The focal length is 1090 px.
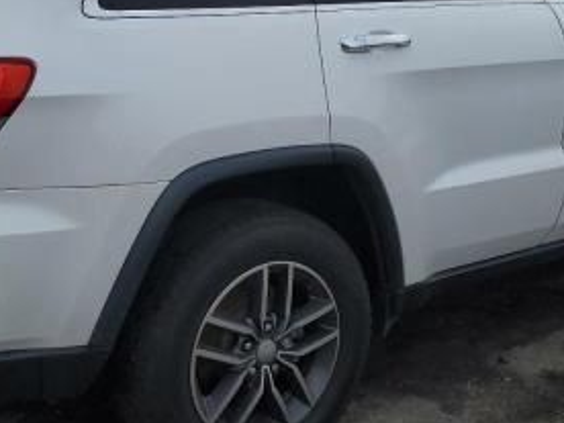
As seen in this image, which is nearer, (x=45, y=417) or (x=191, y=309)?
(x=191, y=309)

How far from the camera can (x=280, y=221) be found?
3029mm

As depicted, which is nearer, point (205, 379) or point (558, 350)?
point (205, 379)

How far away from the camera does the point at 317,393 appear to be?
3.27m

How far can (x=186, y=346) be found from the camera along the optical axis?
289cm

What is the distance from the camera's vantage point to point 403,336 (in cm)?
431

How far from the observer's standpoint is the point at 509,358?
13.4 ft

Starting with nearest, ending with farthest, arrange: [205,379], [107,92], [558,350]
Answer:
[107,92], [205,379], [558,350]

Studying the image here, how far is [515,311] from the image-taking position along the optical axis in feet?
14.9

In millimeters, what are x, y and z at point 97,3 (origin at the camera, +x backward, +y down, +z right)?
(-2689, -519, -460)

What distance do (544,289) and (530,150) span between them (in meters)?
1.31

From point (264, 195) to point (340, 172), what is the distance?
0.23 meters

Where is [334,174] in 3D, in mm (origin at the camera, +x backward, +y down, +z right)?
(-3193, -108, 153)

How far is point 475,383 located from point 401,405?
0.33m

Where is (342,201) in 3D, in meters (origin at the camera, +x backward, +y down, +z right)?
(-3.31, -0.03, 0.18)

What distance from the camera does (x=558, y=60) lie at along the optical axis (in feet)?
12.0

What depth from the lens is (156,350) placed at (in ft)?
9.30

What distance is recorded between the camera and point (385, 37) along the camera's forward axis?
3.16m

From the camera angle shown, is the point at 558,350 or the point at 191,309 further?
the point at 558,350

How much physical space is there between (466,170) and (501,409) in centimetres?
83

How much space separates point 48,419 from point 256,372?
0.87 meters

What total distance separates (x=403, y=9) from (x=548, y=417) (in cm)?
142

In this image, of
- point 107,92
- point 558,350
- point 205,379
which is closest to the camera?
point 107,92
